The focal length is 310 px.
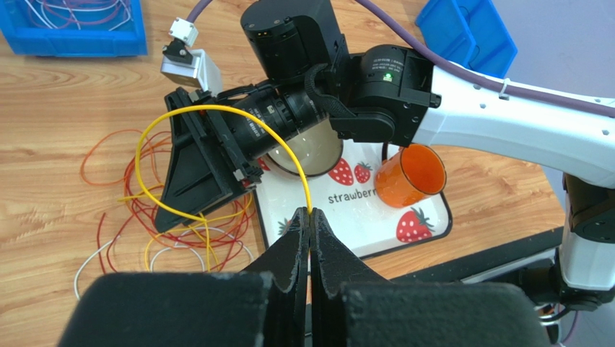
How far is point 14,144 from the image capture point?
377 millimetres

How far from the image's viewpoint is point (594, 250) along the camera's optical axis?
0.372 meters

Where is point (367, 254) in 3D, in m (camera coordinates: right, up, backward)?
(0.086, -0.121, -0.484)

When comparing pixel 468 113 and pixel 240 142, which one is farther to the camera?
pixel 240 142

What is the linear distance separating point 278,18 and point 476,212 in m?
0.566

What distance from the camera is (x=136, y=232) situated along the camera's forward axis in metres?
0.388

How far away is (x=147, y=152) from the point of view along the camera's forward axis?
0.431 metres

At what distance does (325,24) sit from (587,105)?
21.6 cm

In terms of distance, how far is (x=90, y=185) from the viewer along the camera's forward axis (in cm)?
38.9

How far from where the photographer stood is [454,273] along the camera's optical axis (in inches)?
21.55

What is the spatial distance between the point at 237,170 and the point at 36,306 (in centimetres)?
27.4

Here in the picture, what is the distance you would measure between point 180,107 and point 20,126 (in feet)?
0.921

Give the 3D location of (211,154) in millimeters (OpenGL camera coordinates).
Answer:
(-88, 19, -270)

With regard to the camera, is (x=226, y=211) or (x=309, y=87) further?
(x=226, y=211)

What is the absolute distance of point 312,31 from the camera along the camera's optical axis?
0.228m

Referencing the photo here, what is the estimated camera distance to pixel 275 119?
286mm

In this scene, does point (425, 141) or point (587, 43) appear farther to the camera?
point (587, 43)
